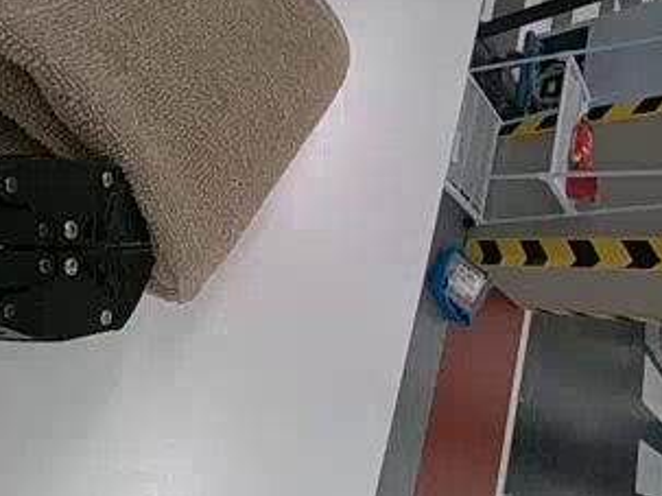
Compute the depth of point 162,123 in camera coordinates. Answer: 20 centimeters
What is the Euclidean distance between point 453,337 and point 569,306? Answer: 65 centimeters
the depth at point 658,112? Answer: 190 centimeters
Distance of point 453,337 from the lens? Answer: 227 centimeters
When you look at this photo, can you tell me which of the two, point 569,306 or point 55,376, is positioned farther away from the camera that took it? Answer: Point 569,306
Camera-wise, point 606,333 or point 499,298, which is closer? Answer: Point 499,298
